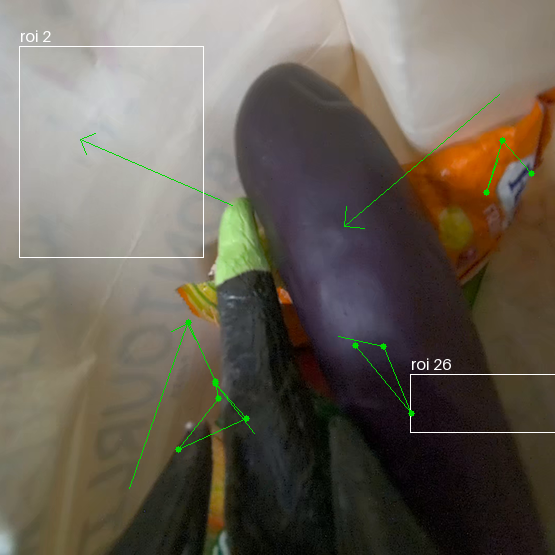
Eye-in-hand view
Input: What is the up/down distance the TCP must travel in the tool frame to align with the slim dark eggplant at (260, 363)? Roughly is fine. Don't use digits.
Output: up: twenty-four millimetres
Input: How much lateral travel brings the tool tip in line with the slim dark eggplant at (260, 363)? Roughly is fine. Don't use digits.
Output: left: two millimetres
